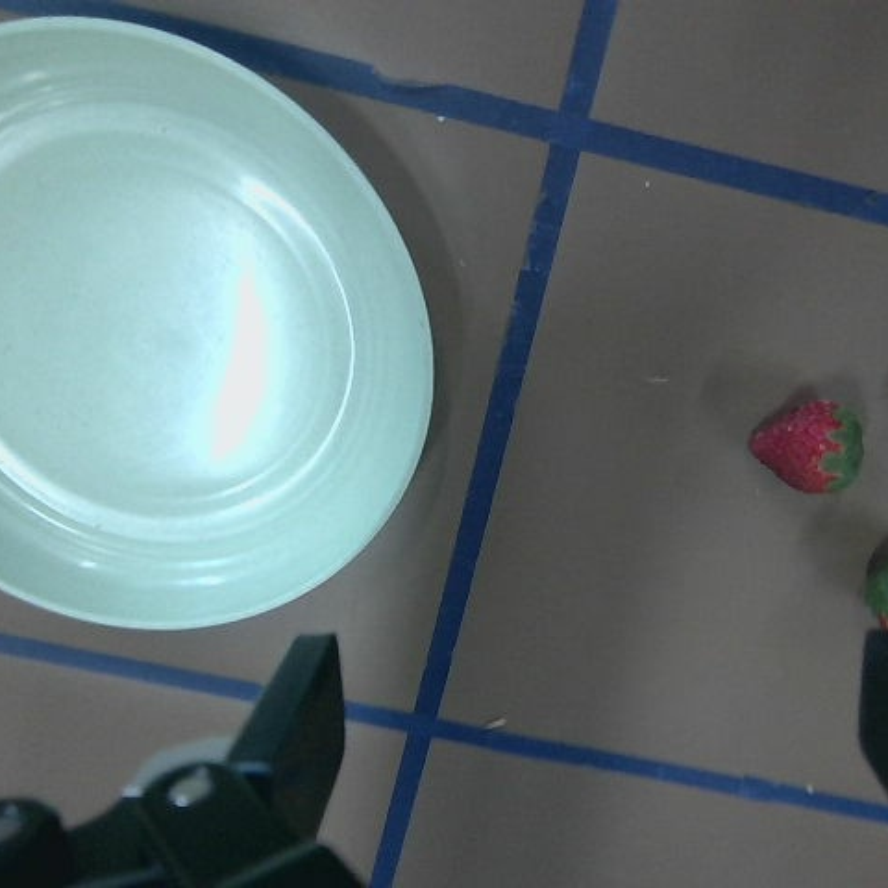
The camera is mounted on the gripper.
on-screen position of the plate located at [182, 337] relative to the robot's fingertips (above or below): Above.
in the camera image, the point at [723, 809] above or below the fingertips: Below.
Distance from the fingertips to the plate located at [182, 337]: 20 centimetres.
